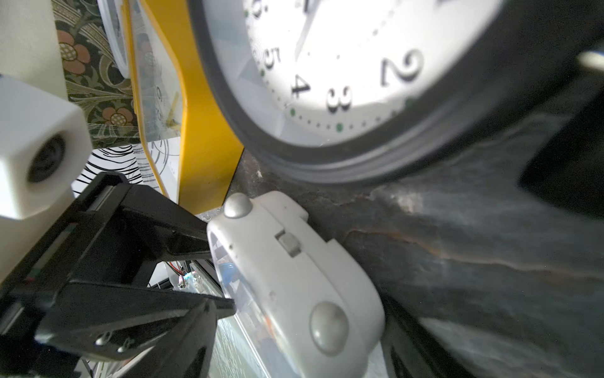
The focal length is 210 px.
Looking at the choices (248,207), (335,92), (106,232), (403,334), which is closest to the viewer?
(335,92)

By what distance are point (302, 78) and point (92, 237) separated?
13.5 centimetres

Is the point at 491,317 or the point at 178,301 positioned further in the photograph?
the point at 178,301

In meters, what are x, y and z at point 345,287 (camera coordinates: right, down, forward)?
(0.019, 0.034, 0.079)

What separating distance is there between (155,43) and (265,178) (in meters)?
0.113

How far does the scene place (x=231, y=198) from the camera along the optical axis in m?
0.097

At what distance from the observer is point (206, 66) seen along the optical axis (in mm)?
59

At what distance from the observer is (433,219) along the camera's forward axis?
0.071m

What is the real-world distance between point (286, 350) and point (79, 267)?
4.36 inches

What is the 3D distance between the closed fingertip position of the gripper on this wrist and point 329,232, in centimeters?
3.7

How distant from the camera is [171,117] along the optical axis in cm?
15.6

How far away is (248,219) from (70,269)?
3.54 inches

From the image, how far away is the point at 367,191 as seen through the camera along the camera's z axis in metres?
0.086

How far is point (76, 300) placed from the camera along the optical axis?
9.3cm

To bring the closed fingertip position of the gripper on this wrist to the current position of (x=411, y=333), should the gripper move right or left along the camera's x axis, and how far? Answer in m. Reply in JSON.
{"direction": "right", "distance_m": 0.038}

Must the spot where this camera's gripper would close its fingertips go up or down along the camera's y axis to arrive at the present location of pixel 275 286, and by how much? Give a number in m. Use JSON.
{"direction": "up", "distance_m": 0.018}

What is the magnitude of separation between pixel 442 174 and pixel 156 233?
0.537ft

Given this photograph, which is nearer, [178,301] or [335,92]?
[335,92]

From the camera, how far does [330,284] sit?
0.077m

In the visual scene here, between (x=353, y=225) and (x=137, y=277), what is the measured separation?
0.507 feet

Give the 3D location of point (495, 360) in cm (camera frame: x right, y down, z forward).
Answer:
(6.5, 5.2, 6.8)

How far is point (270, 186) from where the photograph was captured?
0.136 meters

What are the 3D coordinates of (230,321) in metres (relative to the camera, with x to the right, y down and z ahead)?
(-0.086, 0.164, 0.278)

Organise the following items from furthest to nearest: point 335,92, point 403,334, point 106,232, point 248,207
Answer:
point 106,232
point 248,207
point 403,334
point 335,92

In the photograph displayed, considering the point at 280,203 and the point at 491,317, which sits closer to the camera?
the point at 491,317

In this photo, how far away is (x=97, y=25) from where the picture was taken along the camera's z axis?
0.197 m

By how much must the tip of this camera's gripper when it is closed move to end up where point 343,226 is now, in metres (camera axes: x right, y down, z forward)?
(0.022, -0.034, 0.006)
